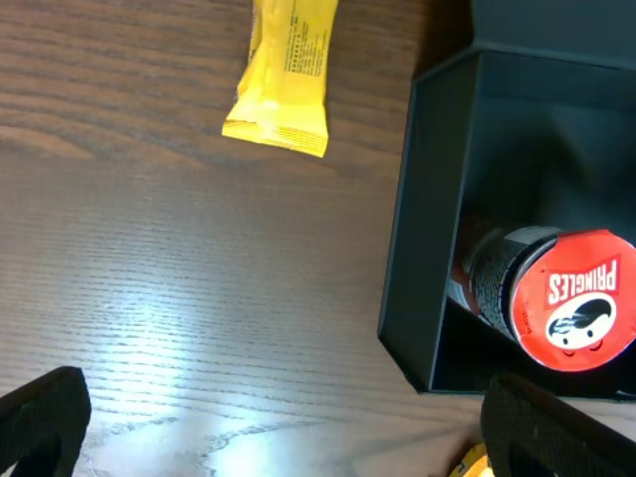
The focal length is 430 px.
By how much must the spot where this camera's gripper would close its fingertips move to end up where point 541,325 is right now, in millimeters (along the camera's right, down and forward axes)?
(116, 8, 122)

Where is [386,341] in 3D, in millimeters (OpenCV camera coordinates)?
(47, 72, 306)

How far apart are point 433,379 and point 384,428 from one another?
0.106m

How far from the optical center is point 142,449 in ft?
0.999

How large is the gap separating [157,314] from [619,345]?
0.269 metres

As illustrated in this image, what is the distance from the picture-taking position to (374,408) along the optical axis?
326mm

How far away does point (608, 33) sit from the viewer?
22.8 cm

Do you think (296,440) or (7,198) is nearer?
(7,198)

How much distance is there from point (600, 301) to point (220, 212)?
0.716 ft

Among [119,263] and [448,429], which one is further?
[448,429]

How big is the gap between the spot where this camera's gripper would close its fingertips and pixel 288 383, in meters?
0.230

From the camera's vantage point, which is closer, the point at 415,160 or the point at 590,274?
the point at 590,274

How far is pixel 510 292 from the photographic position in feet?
0.702

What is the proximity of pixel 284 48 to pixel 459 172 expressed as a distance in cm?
12.1

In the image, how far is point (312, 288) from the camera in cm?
30.4

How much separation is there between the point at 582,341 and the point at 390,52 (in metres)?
0.202

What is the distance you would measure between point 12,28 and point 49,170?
0.287 feet

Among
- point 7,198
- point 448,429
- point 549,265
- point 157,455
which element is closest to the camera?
point 549,265

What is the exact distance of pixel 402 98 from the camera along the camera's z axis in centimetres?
29.2

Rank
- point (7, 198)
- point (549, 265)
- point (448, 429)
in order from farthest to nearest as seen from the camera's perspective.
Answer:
point (448, 429), point (7, 198), point (549, 265)

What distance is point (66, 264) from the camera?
0.275m

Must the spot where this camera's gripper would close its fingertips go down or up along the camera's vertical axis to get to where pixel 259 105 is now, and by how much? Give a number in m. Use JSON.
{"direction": "up", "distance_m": 0.114}

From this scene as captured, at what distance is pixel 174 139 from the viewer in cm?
27.3

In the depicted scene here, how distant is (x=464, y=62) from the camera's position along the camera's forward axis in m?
0.230

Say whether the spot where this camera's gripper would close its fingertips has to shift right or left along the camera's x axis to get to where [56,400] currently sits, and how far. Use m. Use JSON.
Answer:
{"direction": "left", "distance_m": 0.042}

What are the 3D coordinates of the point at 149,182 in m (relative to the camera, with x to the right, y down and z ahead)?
(-0.111, -0.037, 0.275)

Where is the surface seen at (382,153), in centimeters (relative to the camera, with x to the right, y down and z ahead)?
(4.3, -5.8, 29.6)
